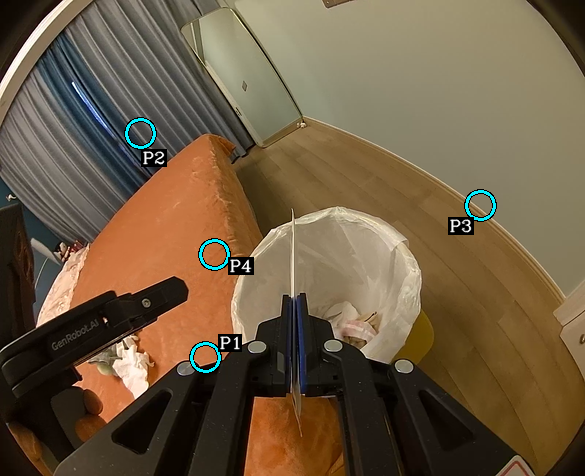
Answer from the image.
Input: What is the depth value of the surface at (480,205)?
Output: About 26 inches.
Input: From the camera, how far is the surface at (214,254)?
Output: About 18 inches.
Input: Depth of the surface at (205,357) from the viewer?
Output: About 13 inches.
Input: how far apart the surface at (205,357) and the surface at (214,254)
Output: About 9 inches.
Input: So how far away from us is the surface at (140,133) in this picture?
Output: About 57 inches.
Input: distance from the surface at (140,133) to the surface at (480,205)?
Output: About 92 inches.
